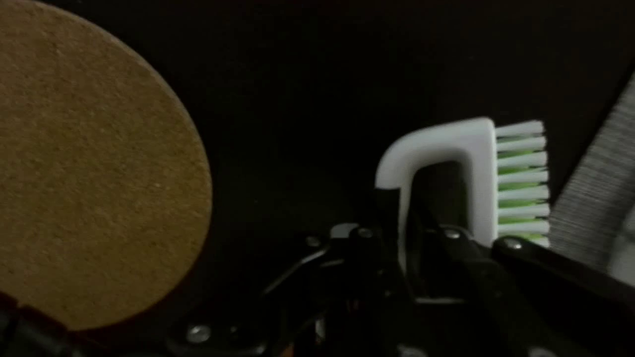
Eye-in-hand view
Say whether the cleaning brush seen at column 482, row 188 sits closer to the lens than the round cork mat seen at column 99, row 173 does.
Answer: Yes.
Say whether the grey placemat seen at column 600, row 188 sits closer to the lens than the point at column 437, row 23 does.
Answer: No.
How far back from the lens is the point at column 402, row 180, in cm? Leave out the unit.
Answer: 15.6
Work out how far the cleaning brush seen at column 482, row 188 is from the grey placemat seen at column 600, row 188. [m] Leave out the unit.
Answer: 0.119
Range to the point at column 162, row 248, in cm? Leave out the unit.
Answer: 21.0
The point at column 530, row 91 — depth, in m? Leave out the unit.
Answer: 0.196
